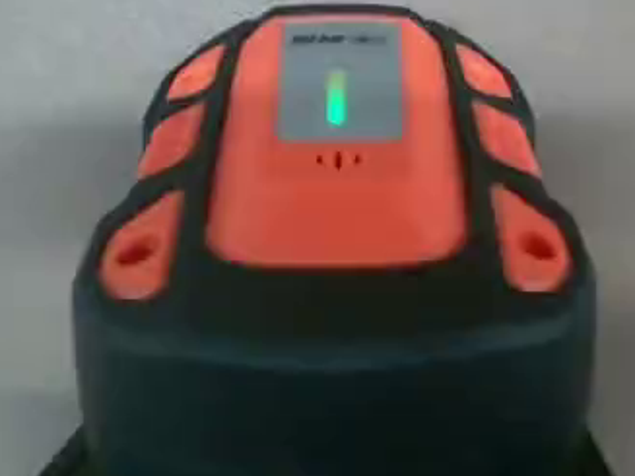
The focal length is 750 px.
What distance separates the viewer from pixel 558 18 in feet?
0.532

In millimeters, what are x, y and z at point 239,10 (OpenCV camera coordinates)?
(-17, -51, 165)

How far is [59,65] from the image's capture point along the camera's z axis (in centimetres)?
17.0

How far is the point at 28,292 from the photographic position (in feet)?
0.596

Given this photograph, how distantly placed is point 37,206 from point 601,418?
142mm

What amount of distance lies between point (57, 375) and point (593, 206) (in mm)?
132

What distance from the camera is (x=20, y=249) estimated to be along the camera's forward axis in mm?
180

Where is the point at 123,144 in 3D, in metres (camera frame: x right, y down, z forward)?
(-0.043, -0.021, 0.173)

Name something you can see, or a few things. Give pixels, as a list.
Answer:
- barcode scanner (338, 271)

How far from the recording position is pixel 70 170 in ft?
0.574

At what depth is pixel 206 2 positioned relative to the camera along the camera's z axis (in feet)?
0.542

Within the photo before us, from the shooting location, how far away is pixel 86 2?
0.167 metres

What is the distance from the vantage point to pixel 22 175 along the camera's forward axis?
176mm
